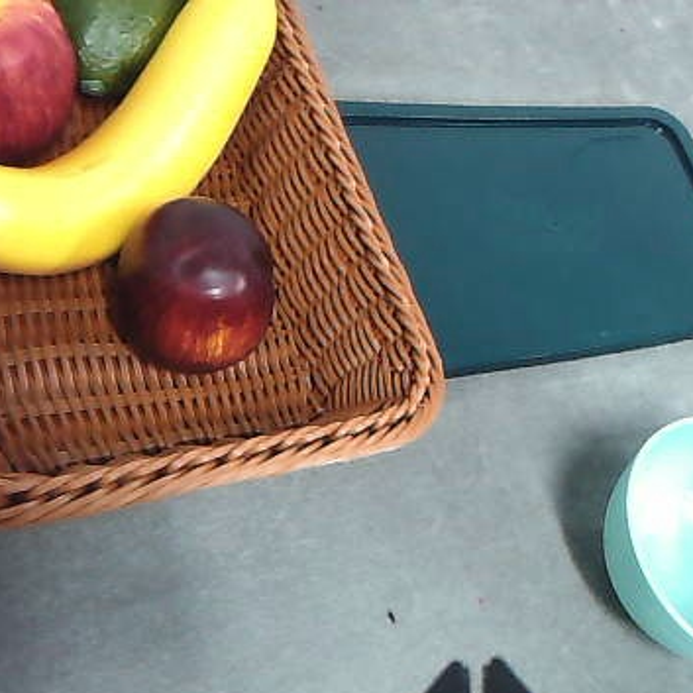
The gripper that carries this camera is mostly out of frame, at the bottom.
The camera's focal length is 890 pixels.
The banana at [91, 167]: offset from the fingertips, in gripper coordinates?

14.9 cm to the left; 6.0 cm up; 25.8 cm forward

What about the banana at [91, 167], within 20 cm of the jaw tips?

no

